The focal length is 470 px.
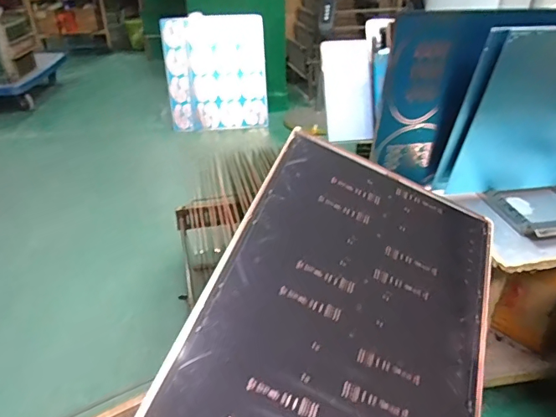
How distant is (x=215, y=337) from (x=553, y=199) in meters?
0.82

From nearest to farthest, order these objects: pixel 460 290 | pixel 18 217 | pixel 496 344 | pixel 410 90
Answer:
pixel 460 290
pixel 410 90
pixel 496 344
pixel 18 217

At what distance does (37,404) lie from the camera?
41.12 inches

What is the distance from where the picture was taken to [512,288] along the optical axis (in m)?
0.99

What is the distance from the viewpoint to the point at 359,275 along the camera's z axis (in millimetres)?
420

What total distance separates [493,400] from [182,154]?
62.50 inches

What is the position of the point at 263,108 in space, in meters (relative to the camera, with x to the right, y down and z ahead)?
(-0.073, -0.510, 2.382)

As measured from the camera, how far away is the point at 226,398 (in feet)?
1.10

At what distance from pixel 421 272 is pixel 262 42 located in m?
2.02

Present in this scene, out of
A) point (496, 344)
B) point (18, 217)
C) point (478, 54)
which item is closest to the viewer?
point (478, 54)

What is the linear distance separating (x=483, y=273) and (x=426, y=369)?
12.5cm

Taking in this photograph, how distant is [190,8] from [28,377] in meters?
1.76

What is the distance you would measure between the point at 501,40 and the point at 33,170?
194.0cm

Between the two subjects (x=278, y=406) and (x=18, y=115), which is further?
(x=18, y=115)

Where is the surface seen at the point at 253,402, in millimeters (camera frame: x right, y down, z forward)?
(-18, 141, 340)

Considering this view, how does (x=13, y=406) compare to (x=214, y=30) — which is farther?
(x=214, y=30)

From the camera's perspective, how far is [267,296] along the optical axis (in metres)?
0.39

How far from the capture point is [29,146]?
2244mm

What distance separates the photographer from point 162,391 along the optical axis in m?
0.33

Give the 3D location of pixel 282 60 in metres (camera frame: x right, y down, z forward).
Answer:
(0.025, -0.760, 2.398)

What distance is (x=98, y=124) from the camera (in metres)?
2.43

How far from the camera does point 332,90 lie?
3.623 feet

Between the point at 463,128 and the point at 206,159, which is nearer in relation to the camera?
the point at 463,128
